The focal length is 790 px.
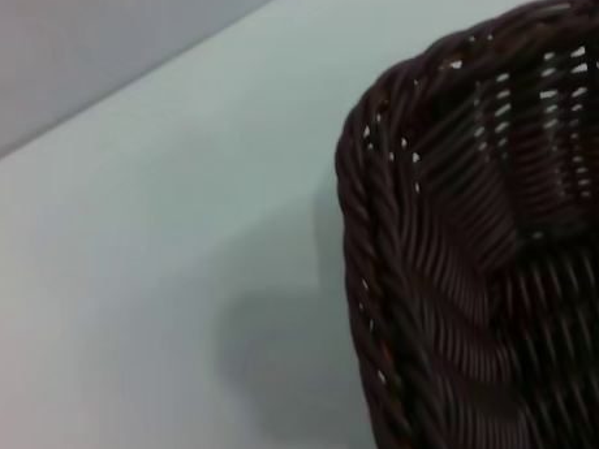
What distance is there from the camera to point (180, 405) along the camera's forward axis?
1.047 ft

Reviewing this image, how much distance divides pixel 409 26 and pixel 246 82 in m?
0.080

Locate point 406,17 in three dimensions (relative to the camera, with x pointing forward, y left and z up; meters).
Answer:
(0.374, -0.050, 0.098)

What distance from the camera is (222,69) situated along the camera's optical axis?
379 mm

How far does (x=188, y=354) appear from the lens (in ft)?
1.075

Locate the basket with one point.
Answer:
(500,273)

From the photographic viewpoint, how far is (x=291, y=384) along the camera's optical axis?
12.53 inches

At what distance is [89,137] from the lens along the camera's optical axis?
1.227 ft

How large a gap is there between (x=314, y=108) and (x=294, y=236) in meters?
0.063

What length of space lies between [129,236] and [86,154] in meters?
0.050

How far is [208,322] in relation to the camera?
33.2 cm

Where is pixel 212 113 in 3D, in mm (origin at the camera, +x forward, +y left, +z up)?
(370, 41, 52)

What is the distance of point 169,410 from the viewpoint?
31.9cm

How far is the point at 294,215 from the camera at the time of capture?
34.5 cm

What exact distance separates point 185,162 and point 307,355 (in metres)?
0.107
